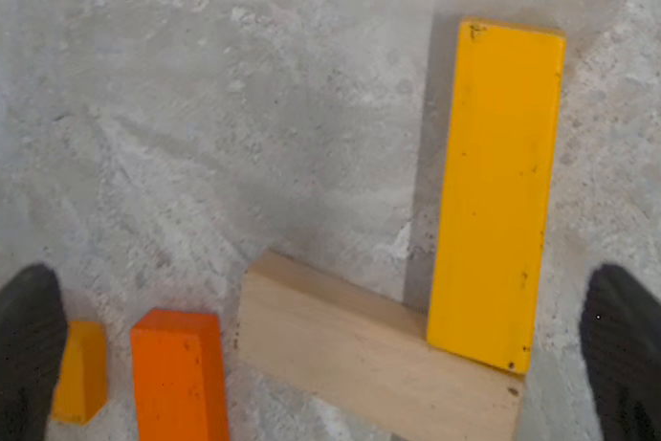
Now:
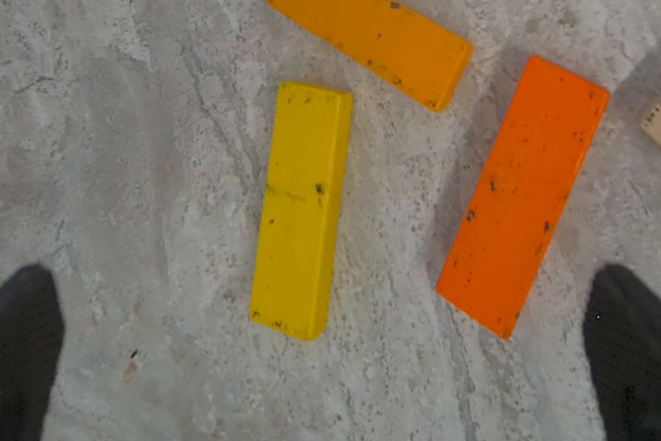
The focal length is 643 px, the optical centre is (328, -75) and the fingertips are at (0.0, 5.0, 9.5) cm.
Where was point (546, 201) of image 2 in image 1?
out of view
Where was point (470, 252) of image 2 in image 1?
out of view
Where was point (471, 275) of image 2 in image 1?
out of view
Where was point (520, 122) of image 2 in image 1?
[146, 400]
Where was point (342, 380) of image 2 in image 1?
out of view
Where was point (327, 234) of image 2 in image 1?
out of view
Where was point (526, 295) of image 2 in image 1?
out of view
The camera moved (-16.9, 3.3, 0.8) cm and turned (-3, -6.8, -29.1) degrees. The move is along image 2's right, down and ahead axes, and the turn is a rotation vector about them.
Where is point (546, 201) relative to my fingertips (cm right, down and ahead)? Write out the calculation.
Match in image 1: out of view, so can't triangulate
Depth ~ 22.3 cm
Right of the camera ~ 7.6 cm
Down from the camera ~ 9.0 cm
Offset = (right, down, depth) - fingertips = (7.6, 9.0, 22.3) - (0.0, 5.0, 9.5) = (7.6, 4.0, 12.8) cm
Would closing now pinch that exact spot? no
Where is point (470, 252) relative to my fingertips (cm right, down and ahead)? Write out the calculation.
Match in image 1: out of view, so can't triangulate
Depth ~ 23.1 cm
Right of the camera ~ 5.1 cm
Down from the camera ~ 11.0 cm
Offset = (right, down, depth) - fingertips = (5.1, 11.0, 23.1) - (0.0, 5.0, 9.5) = (5.1, 6.0, 13.6) cm
Would closing now pinch that exact spot? no
